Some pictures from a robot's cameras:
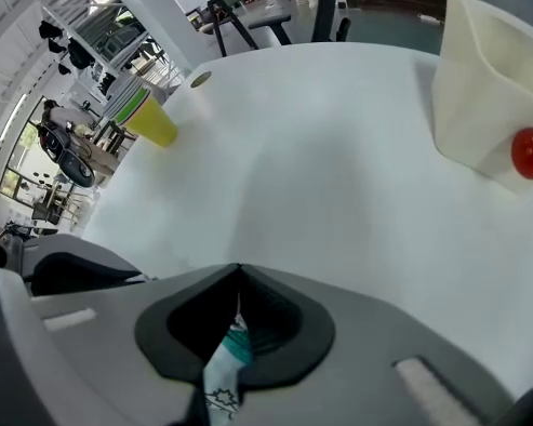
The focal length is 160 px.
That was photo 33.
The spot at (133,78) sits 12.7 centimeters from the camera.
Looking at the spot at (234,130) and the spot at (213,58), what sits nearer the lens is the spot at (234,130).
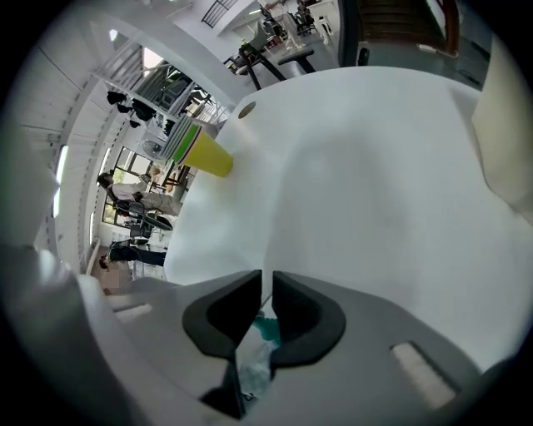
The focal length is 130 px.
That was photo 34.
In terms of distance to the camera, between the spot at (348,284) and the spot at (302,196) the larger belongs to the spot at (302,196).
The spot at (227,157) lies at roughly 20.8 centimeters from the camera.
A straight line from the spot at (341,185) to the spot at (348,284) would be 8.7 centimeters long.
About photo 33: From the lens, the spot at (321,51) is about 18.2 centimeters away.
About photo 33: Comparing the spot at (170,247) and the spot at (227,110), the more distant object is the spot at (227,110).
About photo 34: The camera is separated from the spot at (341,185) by 10.8 centimeters.
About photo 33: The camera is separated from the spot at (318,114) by 15.5 centimeters.
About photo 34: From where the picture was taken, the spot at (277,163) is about 16.1 centimeters away.
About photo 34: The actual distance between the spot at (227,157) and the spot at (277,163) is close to 10.3 centimeters.
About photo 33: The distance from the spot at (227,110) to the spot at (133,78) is 14.4 centimeters.
